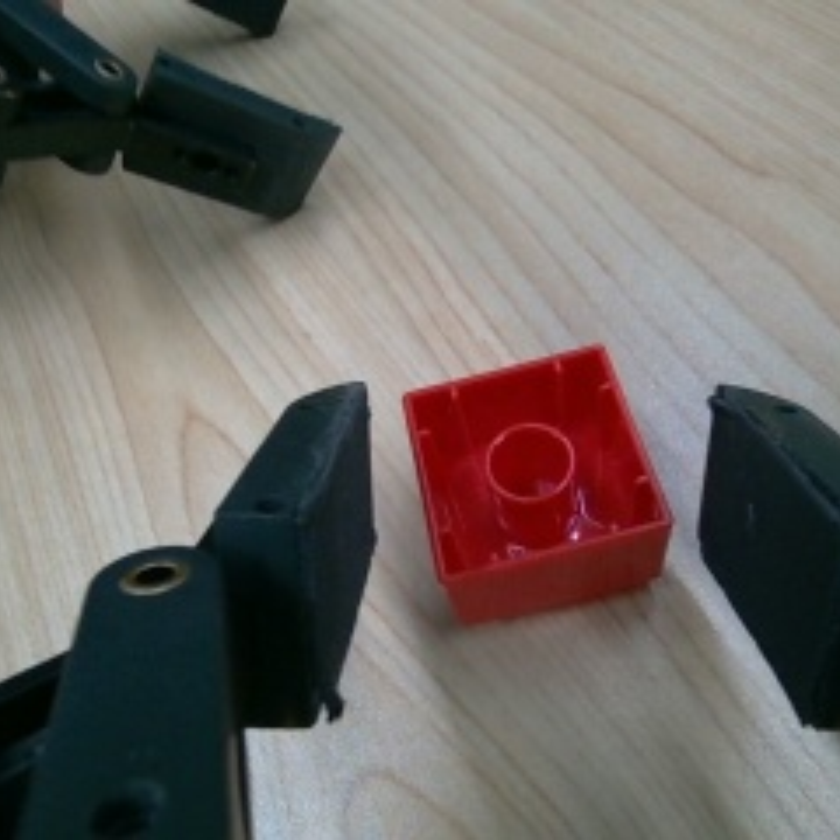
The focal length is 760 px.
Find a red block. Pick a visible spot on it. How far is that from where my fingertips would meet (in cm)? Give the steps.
Where the fingertips would meet: pixel (537, 464), depth ≈ 11.2 cm
Red block: pixel (544, 498), depth ≈ 10.6 cm
Forward = object depth - fingertip depth = 10.6 - 11.2 = -0.6 cm
Right of the fingertips ≈ 0.0 cm
Down from the fingertips ≈ 0.4 cm
Straight-line distance = √(forward² + right² + down²) = √((-0.6)² + 0.0² + 0.4²) = 0.7 cm
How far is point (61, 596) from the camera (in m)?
0.131
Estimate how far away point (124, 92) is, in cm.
13.3
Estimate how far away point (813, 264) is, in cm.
14.7
